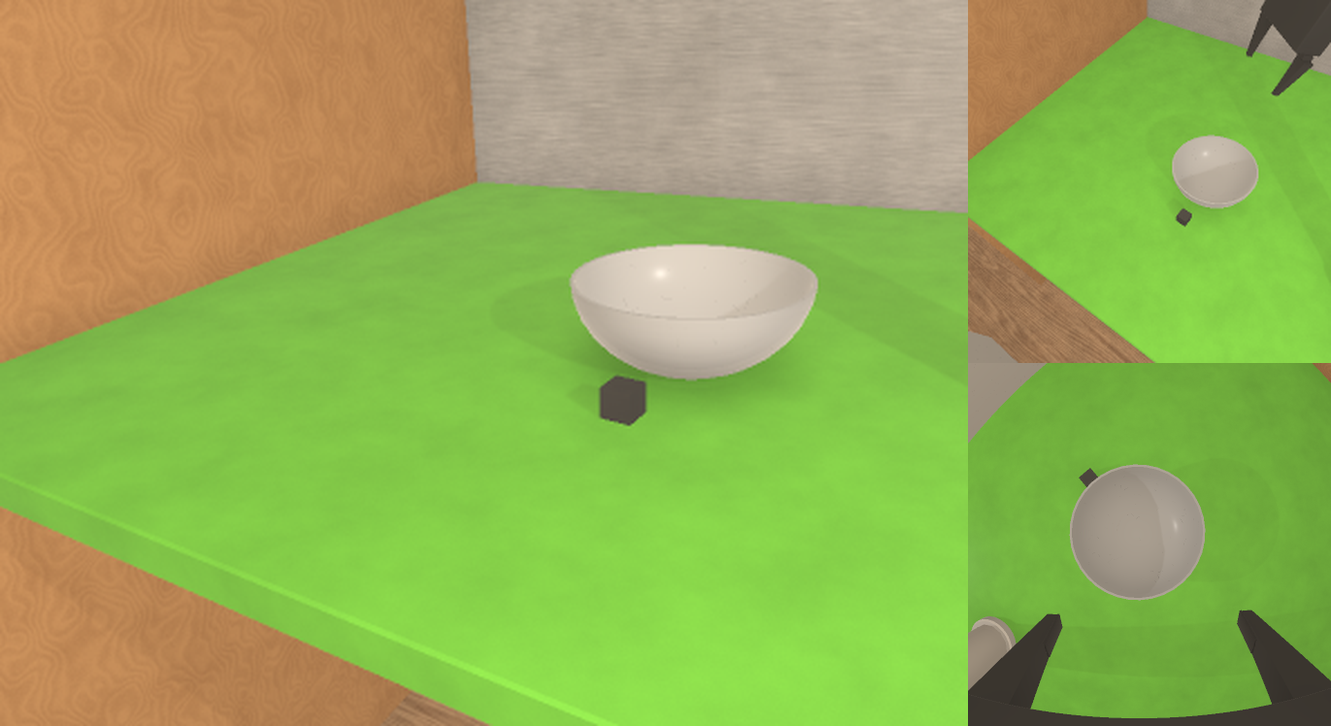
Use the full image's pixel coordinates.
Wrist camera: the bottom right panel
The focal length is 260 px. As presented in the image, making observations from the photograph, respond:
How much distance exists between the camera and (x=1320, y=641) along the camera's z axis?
405 millimetres

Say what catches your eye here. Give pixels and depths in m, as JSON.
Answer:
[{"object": "cube", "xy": [1087, 476], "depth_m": 0.363}, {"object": "bowl", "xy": [1137, 532], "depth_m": 0.386}]

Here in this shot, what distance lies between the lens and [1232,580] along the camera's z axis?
39.6cm

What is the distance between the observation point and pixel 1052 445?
15.05 inches

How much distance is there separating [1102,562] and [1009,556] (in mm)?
166

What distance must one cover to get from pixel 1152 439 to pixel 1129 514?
0.414 ft

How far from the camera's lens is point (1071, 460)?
0.384 m

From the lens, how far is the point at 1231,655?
0.401 metres

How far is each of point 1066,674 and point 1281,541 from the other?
43.1cm

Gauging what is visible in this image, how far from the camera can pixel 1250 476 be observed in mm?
390

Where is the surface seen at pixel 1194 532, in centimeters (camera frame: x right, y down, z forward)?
(6.2, -1.7, 35.2)

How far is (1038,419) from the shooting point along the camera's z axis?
38.0 cm

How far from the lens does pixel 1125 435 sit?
38.4 centimetres

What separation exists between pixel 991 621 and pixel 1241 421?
543 millimetres

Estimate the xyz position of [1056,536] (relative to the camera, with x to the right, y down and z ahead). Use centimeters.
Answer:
(-14.5, -1.3, 38.8)
